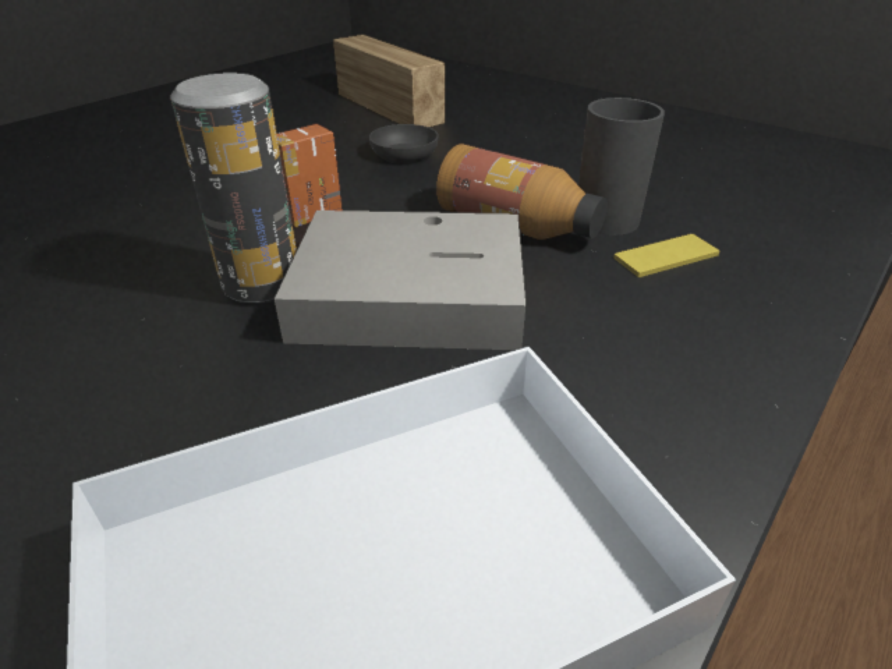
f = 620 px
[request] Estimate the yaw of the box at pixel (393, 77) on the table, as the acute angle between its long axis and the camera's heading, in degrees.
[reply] 37 degrees
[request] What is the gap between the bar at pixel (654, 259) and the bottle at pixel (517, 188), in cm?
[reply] 1.9 centimeters
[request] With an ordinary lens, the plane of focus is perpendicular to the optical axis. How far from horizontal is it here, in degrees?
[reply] 52 degrees
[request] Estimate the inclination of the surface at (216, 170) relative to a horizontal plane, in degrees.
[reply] 90 degrees
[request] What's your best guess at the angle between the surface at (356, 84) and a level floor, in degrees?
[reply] 90 degrees
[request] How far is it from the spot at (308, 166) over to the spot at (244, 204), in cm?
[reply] 12.5 centimeters
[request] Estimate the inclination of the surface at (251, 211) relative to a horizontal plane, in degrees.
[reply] 90 degrees
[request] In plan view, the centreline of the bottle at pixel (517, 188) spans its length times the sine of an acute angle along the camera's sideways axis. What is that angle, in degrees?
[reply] 55 degrees
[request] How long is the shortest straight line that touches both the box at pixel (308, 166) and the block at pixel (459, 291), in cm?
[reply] 4.5 centimeters
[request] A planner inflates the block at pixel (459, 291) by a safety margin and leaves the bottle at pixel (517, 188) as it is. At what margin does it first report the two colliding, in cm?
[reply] 1.1 centimeters
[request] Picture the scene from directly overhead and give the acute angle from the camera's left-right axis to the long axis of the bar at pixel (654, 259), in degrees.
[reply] 24 degrees
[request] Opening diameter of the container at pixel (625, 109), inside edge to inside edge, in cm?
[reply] 4.9 centimeters
